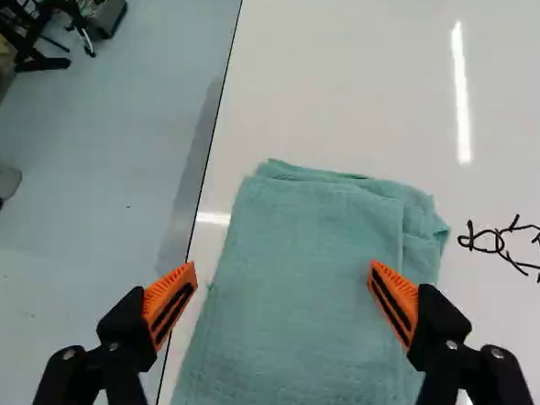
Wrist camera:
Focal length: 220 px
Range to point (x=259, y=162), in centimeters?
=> 22.1
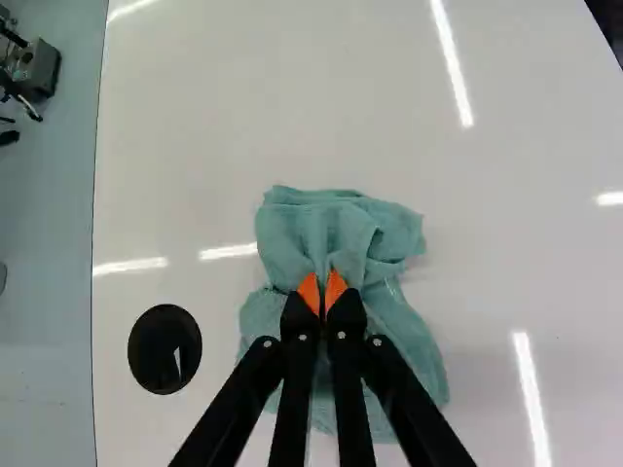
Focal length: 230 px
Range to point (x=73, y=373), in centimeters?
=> 107.6
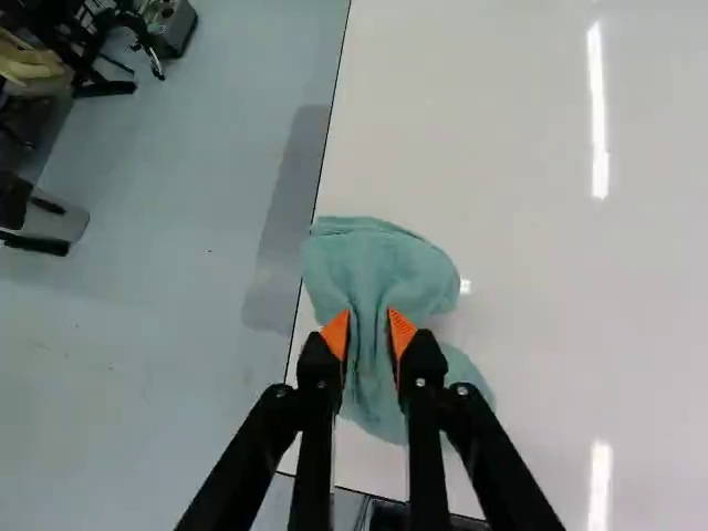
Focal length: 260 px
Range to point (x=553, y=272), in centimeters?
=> 26.4
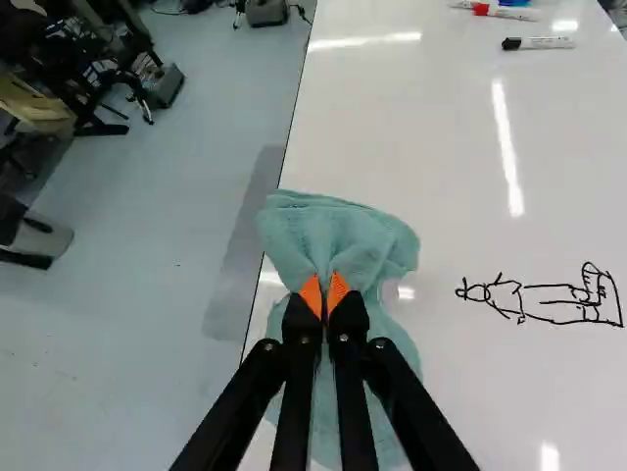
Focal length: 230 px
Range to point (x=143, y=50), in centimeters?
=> 158.5
